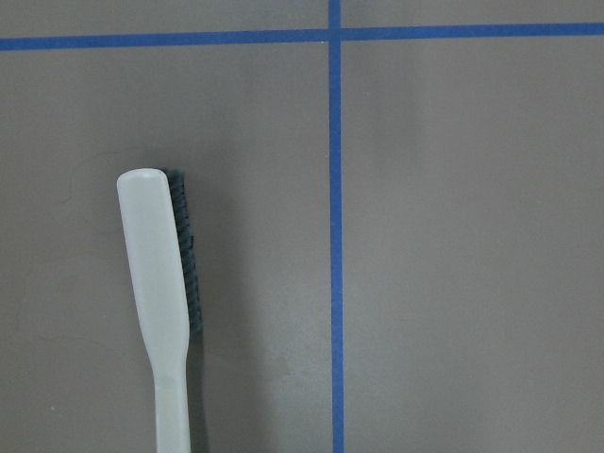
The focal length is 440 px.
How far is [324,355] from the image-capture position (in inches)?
15.09

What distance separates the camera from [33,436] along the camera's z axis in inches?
15.50

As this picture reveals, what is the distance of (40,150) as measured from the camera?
37.3cm

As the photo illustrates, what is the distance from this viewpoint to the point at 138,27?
363 millimetres

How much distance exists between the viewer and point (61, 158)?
373 mm

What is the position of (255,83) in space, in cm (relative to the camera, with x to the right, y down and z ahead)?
(-4.0, -11.8, 36.5)

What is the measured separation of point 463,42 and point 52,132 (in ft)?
1.160

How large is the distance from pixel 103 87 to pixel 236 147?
0.402 ft

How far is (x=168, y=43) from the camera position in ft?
1.192

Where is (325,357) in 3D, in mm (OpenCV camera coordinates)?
(19, 116, 383)

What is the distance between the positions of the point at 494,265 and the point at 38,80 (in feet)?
1.375

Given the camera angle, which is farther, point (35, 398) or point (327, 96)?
point (35, 398)

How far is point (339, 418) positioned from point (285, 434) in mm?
50

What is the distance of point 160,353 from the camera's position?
331 mm

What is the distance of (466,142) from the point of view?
1.202 ft

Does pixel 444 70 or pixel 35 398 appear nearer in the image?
pixel 444 70

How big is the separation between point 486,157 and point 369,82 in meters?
0.117

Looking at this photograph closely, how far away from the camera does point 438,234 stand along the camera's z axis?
373mm

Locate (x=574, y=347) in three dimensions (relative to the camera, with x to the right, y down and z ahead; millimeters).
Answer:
(236, 107, 379)
